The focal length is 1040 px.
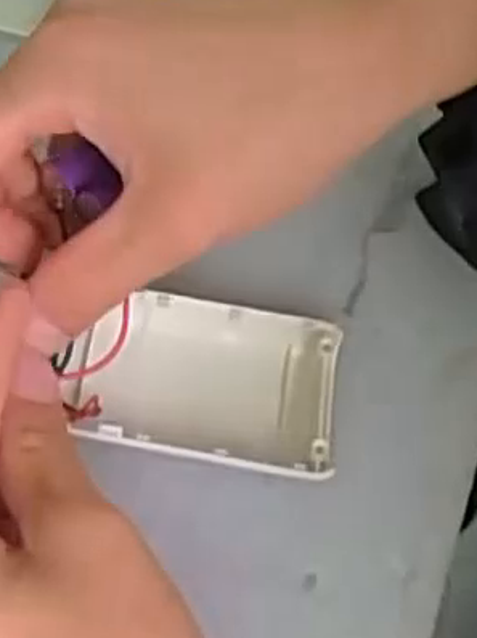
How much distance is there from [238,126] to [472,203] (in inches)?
2.84

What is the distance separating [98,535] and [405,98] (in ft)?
0.398

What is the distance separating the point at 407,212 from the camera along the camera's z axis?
0.315 meters

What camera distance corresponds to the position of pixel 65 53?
0.233 m

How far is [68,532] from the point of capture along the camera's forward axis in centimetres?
21.7

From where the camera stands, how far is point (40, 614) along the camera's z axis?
0.202 metres

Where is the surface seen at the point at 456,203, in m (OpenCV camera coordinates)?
(0.058, -0.031, 0.279)

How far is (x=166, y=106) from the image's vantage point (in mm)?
239

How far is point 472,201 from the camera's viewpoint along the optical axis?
277 millimetres

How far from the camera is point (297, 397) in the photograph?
0.948 feet

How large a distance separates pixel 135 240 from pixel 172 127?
0.095 feet

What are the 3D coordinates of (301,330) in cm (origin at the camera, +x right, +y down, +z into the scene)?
(1.7, 0.2, 29.2)

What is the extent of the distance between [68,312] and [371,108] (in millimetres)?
89

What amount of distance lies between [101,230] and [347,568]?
10.5 centimetres

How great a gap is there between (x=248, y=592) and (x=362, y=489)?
0.040 metres

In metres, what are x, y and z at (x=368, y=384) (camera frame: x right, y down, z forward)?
(0.035, 0.017, 0.294)

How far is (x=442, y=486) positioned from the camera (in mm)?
286

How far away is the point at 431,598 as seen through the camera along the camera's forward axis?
0.274m
